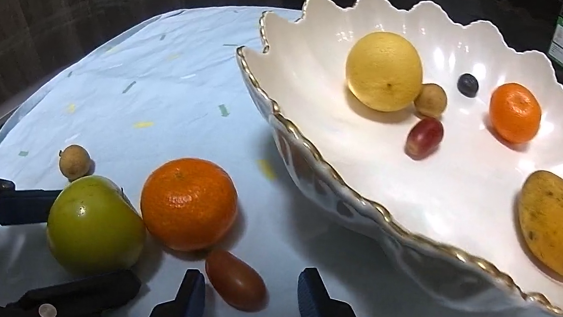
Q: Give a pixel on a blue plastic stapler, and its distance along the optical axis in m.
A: No blue plastic stapler in this image
Q: Where in the image do you see a small red fruit, and how far from the camera (in m)?
A: x=236, y=285, 0.120 metres
